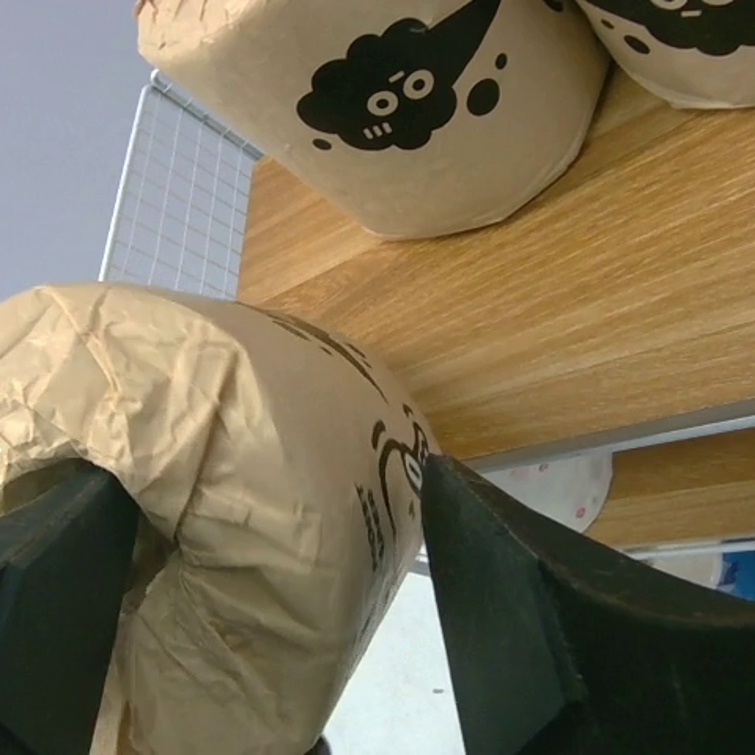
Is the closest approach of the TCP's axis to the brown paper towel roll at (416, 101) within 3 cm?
no
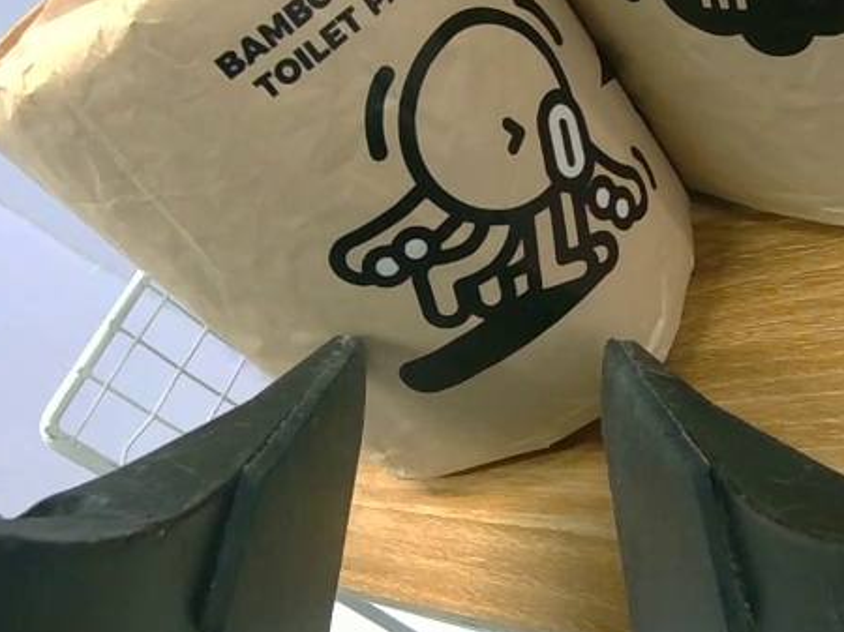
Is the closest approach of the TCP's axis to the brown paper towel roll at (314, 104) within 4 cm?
no
